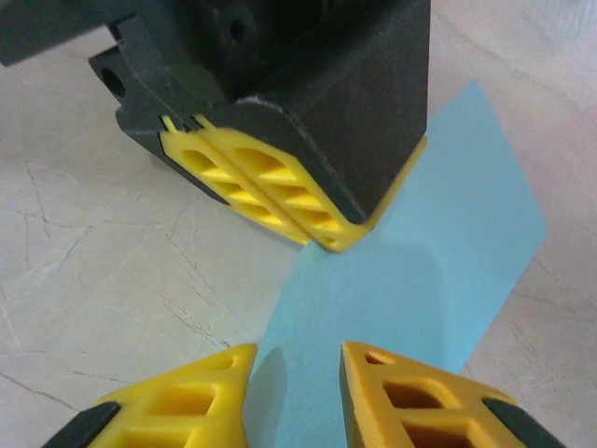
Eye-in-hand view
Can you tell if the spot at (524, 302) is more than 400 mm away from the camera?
no
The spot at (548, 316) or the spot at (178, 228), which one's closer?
the spot at (178, 228)
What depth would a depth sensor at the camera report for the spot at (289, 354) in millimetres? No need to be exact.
roughly 138 mm
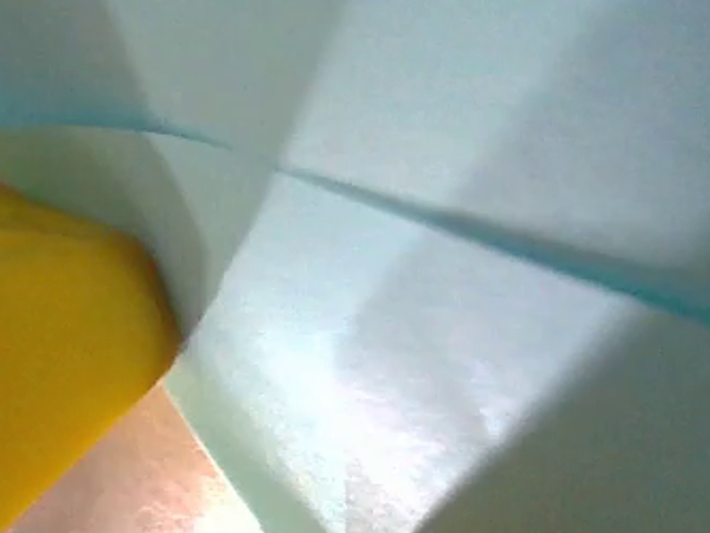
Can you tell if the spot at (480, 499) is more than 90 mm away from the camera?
no
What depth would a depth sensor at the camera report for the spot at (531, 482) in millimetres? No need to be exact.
roughly 65 mm
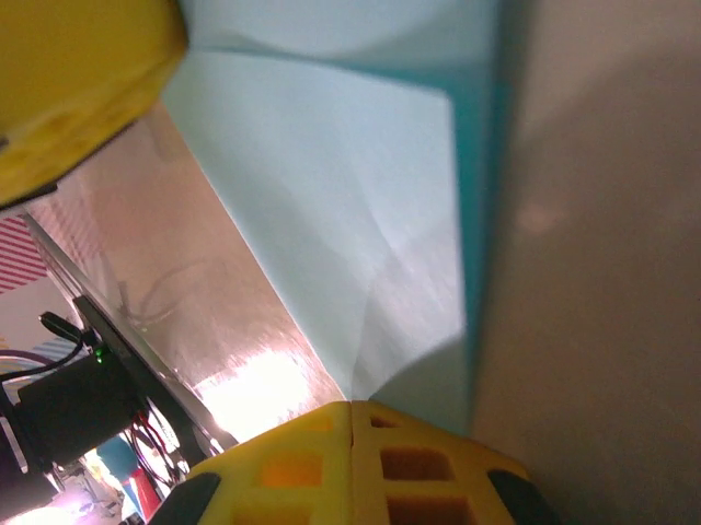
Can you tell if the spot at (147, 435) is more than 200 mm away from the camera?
yes
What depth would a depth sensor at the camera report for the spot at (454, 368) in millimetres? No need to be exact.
roughly 66 mm
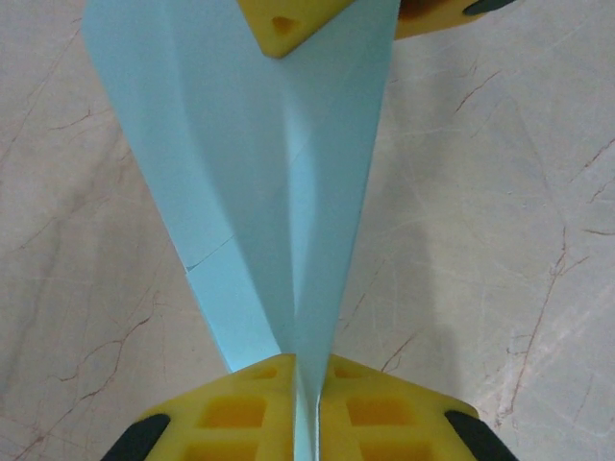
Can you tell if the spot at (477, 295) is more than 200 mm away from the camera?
no
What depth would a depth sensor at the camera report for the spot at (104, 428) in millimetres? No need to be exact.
roughly 118 mm
